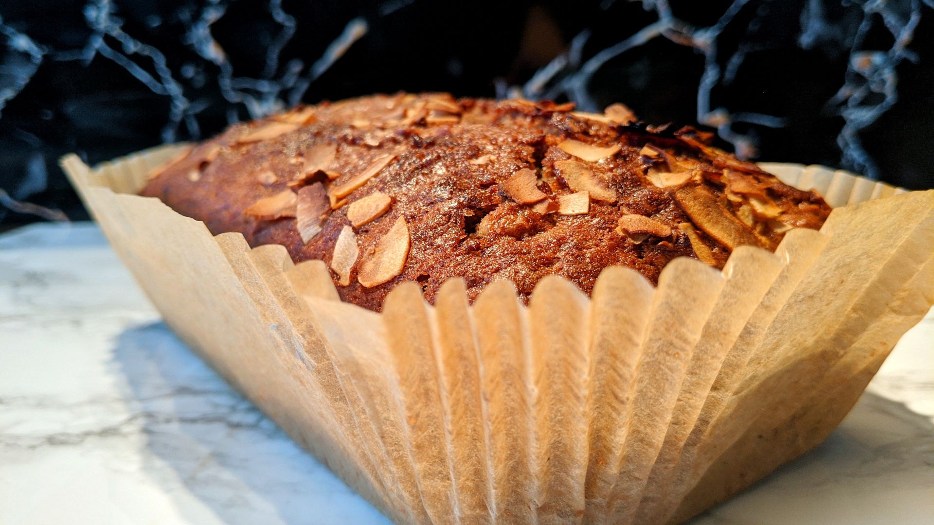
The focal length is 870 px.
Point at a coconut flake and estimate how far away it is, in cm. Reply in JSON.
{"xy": [715, 218], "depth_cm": 18.0}
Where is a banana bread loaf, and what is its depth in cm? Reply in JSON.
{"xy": [478, 191], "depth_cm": 18.6}
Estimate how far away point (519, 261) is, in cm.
16.9
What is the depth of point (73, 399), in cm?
23.3
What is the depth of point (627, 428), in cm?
16.0
